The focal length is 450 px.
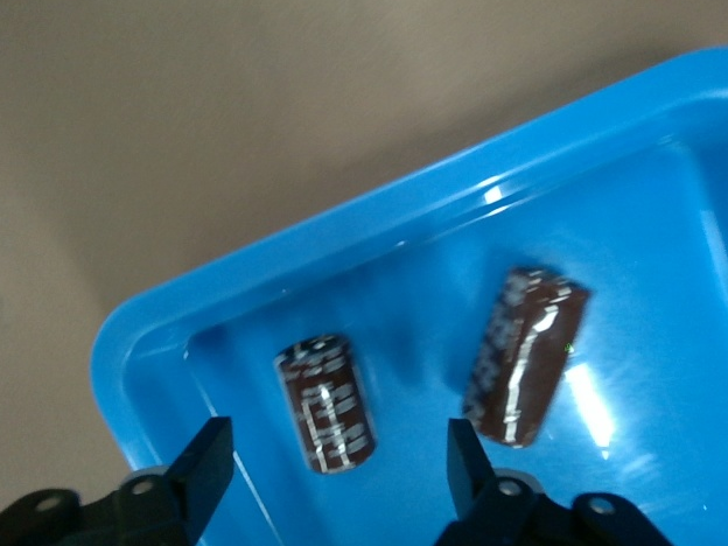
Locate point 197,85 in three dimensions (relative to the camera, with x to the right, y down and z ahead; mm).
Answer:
(-66, -74, 179)

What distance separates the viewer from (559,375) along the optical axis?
15.3 cm

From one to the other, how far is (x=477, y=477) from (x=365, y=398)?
0.260 feet

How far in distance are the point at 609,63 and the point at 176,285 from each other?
0.567 ft

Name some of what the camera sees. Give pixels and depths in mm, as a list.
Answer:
- tray floor (644, 228): 165 mm

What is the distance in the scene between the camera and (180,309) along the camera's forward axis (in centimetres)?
15.8

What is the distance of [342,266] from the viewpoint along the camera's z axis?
16.1cm

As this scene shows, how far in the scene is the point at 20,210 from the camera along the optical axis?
19.6cm

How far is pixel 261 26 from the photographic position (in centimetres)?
17.2

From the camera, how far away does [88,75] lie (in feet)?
0.598

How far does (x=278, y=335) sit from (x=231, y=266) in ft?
0.151

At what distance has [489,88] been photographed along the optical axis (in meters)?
0.168

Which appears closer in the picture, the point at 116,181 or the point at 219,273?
the point at 219,273

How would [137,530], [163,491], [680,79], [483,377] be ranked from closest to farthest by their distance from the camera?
[137,530], [163,491], [680,79], [483,377]

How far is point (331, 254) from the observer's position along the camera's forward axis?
5.90 inches

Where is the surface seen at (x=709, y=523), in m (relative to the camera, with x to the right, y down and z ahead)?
(0.143, 0.104, 0.184)

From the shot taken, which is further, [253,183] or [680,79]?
[253,183]

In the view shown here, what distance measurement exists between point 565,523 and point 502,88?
14.2 centimetres
